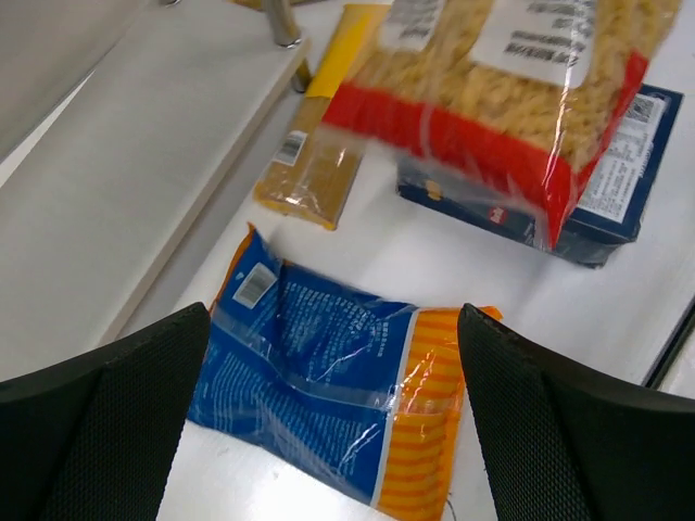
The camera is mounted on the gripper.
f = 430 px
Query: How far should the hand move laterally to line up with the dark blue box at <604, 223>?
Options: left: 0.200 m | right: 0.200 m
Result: right: 0.200 m
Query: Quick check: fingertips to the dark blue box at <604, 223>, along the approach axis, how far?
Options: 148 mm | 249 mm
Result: 148 mm
